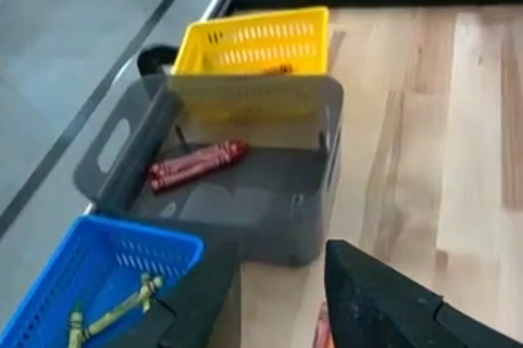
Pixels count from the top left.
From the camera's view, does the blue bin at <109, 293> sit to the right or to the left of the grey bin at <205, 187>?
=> left
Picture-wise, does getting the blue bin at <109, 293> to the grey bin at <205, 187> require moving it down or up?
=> up
